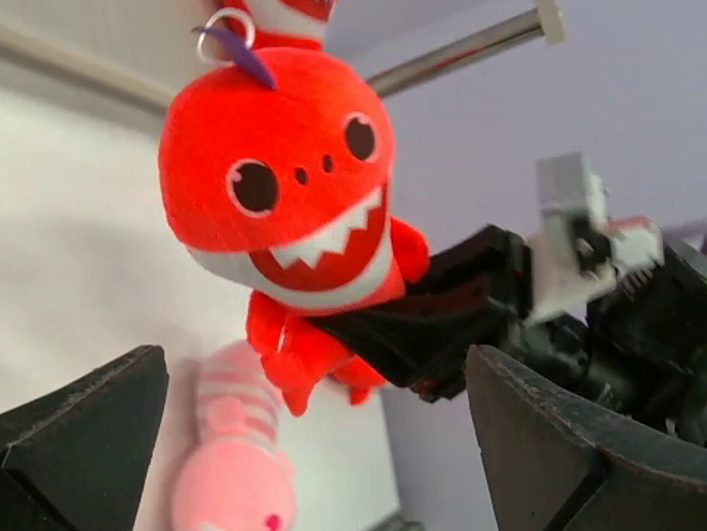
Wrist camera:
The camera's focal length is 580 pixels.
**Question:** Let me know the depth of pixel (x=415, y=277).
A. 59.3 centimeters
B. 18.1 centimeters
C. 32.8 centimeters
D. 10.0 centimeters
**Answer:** C. 32.8 centimeters

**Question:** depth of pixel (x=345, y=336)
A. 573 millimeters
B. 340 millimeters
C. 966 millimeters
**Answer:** B. 340 millimeters

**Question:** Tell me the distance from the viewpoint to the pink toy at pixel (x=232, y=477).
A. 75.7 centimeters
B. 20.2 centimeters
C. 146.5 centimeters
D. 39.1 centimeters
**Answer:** D. 39.1 centimeters

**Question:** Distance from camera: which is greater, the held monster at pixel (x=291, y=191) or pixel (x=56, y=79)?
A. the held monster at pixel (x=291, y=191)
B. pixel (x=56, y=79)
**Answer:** B. pixel (x=56, y=79)

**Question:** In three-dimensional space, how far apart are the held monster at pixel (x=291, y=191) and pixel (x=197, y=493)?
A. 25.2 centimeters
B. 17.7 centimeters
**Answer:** A. 25.2 centimeters

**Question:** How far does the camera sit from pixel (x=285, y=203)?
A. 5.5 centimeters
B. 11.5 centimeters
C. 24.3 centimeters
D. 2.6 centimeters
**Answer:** C. 24.3 centimeters

